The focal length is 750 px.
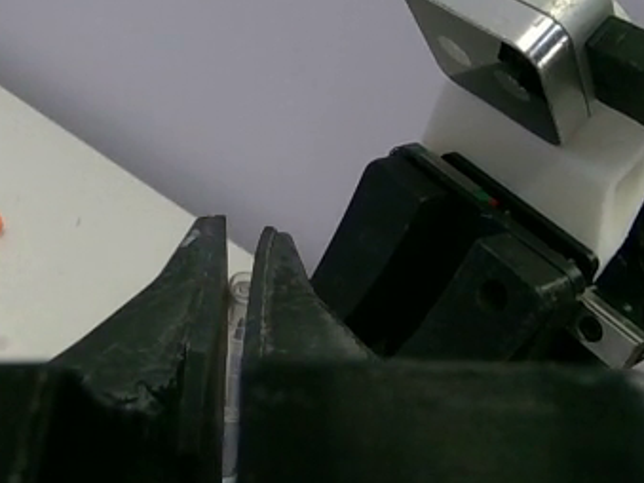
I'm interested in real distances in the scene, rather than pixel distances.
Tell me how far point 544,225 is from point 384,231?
0.122 ft

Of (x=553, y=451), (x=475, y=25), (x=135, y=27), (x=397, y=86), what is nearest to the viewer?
(x=553, y=451)

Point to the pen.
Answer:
(232, 328)

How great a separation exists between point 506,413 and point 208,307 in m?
0.070

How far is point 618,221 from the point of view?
176 millimetres

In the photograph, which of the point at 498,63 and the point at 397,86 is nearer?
the point at 498,63

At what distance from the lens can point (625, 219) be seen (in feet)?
0.581

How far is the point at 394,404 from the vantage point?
0.113 feet

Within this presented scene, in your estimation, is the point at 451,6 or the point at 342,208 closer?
the point at 451,6

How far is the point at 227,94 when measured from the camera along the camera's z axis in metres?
0.820

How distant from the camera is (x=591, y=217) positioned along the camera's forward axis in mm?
173

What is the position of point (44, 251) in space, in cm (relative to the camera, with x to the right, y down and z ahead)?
(-26.3, 1.0, 69.6)

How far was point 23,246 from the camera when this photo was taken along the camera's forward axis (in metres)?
0.691

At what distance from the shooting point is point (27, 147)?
804 mm

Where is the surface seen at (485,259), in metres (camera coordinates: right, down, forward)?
(0.035, 0.004, 0.166)

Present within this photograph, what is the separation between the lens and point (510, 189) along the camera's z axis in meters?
0.185

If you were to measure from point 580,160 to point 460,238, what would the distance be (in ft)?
0.109

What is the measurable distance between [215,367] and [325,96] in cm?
70.5
